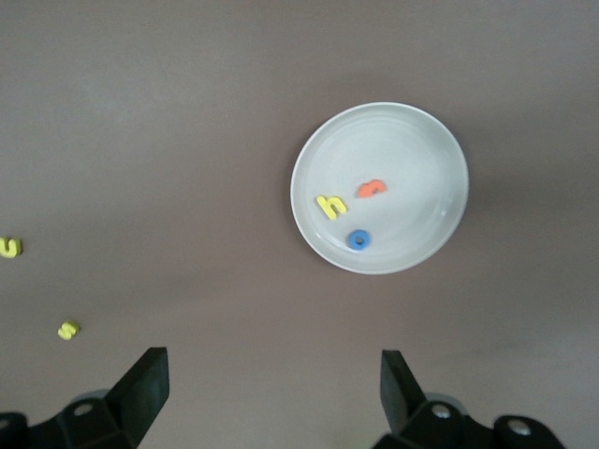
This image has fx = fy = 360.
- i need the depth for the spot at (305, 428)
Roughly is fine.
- 56 centimeters
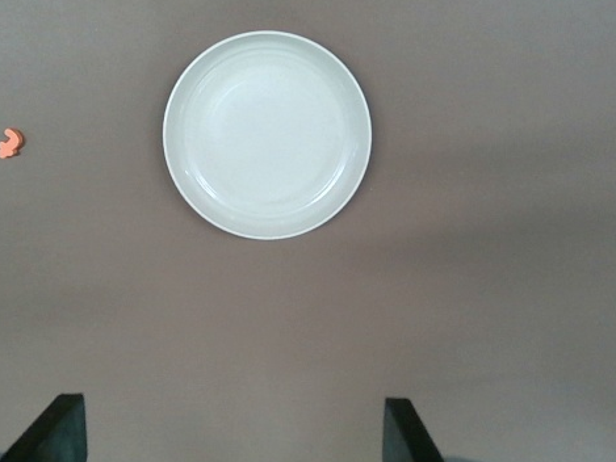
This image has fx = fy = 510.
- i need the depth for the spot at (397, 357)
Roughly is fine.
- 59 centimeters
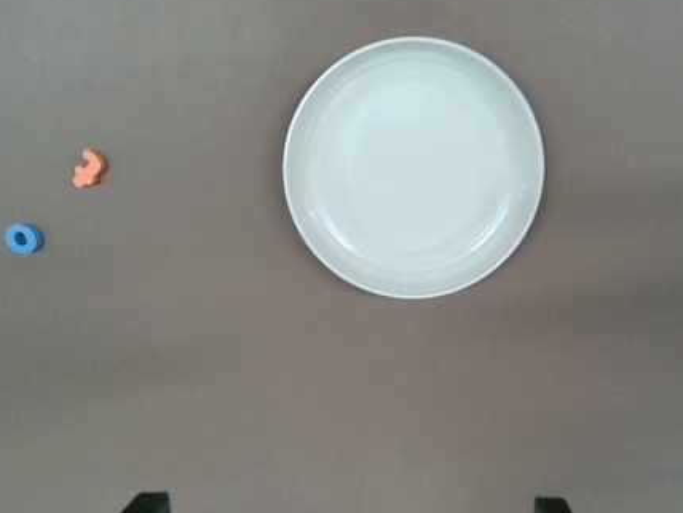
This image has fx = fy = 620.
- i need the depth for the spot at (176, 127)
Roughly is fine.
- 50 centimeters
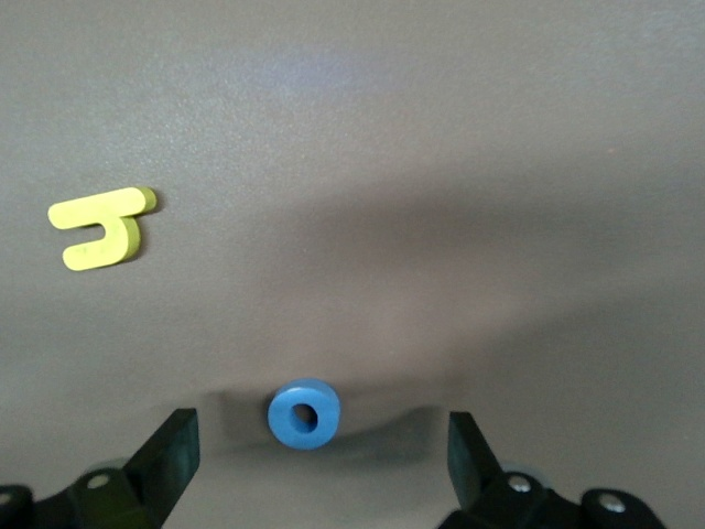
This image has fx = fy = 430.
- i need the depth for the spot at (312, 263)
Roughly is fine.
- 15 centimeters
